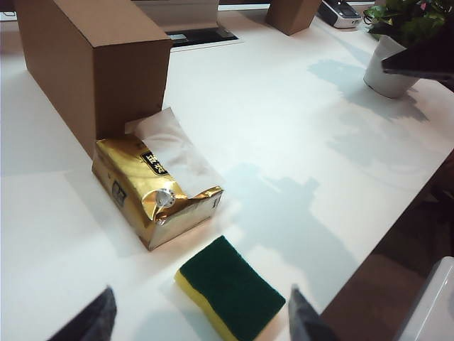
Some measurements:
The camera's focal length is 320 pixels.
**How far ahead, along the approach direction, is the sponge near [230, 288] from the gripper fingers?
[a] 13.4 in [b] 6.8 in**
b

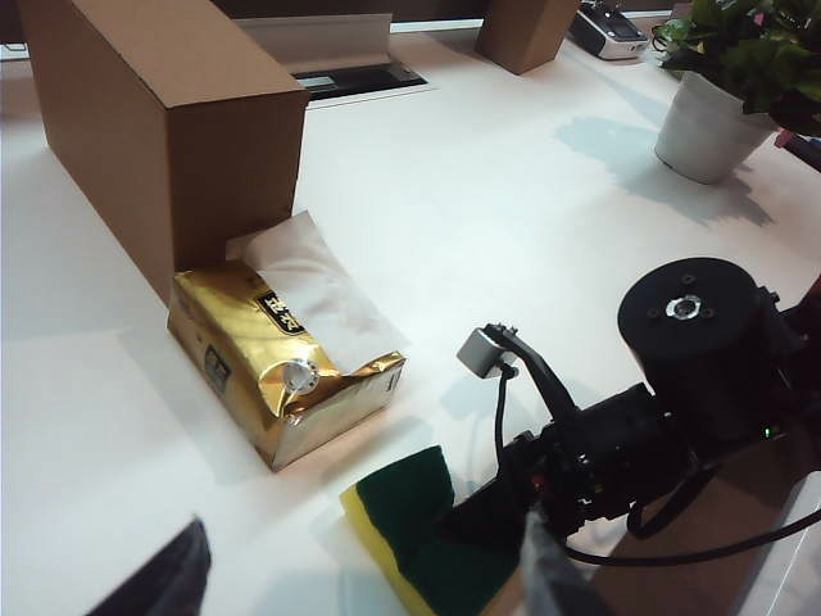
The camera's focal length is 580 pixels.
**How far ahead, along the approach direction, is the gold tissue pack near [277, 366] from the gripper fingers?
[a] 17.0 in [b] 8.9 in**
b

